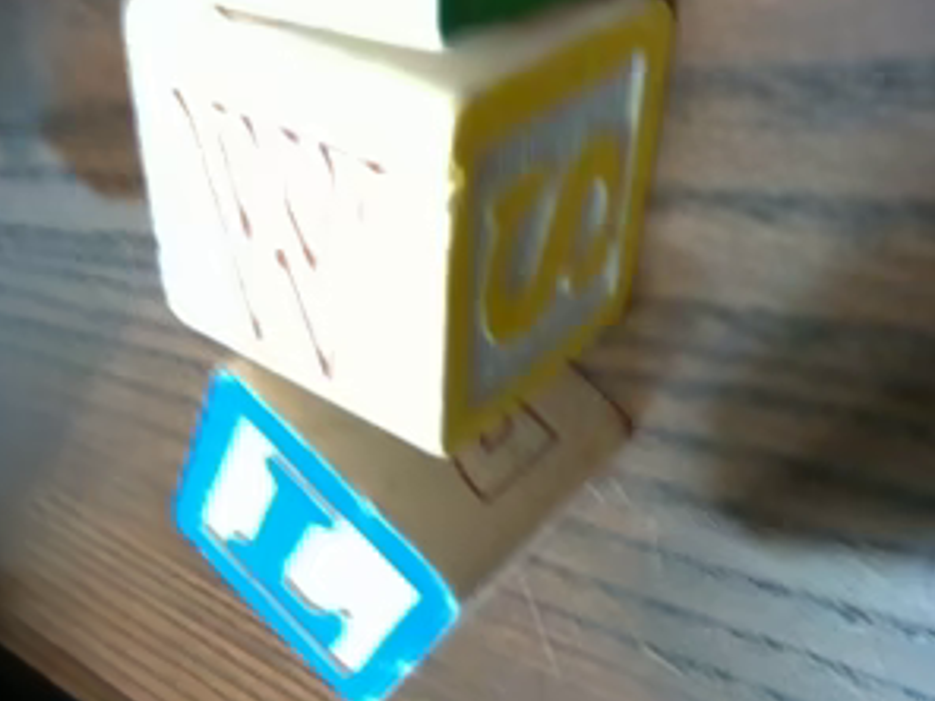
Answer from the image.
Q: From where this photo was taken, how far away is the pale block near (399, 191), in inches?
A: It's roughly 2.7 in from the lens.
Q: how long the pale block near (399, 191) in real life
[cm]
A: Around 4.2 cm long.
